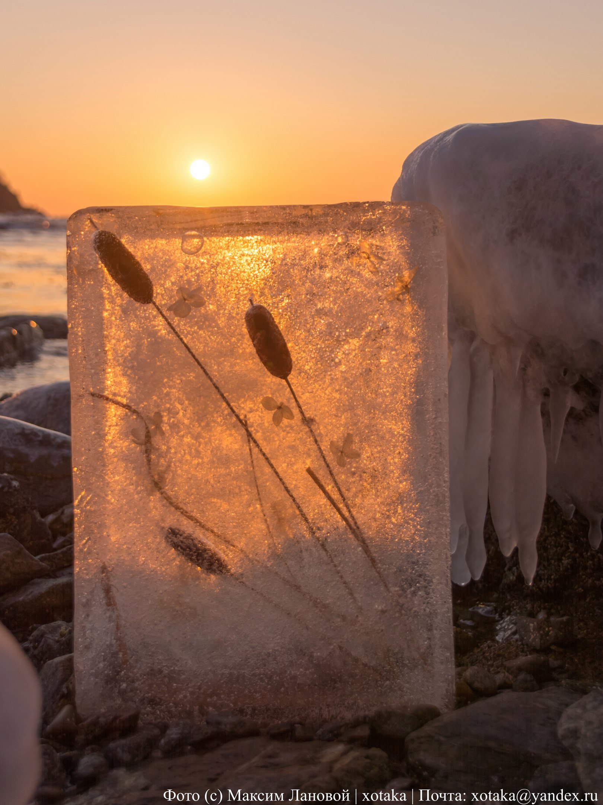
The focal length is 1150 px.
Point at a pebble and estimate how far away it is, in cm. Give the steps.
Location: (530, 666)
Opposite edges: (505, 663), (550, 669)
Apparent size = √((550 - 505)² + (669 - 663)²) = 45 px
Physical size ≈ 2.8 cm
Depth = focal length · physical size / apparent size = 1150 · 2.8 / 45 = 71.6 cm
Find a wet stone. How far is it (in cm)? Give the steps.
Location: (56, 685)
Opposite edges: (48, 723), (65, 654)
Apparent size = √((65 - 48)² + (723 - 654)²) = 71 px
Physical size ≈ 4.3 cm
Depth = focal length · physical size / apparent size = 1150 · 4.3 / 71 = 69.6 cm
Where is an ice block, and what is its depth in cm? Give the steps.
Location: (260, 460)
Opposite edges: (257, 210), (264, 717)
Apparent size = √((264 - 257)² + (717 - 210)²) = 507 px
Physical size ≈ 29.5 cm
Depth = focal length · physical size / apparent size = 1150 · 29.5 / 507 = 66.9 cm
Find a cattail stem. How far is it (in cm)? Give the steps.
Location: (259, 451)
Opposite edges: (153, 299), (359, 609)
Apparent size = √((359 - 153)² + (609 - 299)²) = 372 px
Physical size ≈ 21.7 cm
Depth = focal length · physical size / apparent size = 1150 · 21.7 / 372 = 67.1 cm
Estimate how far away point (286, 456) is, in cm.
67.3
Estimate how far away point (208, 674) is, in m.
0.67
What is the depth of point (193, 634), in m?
0.67
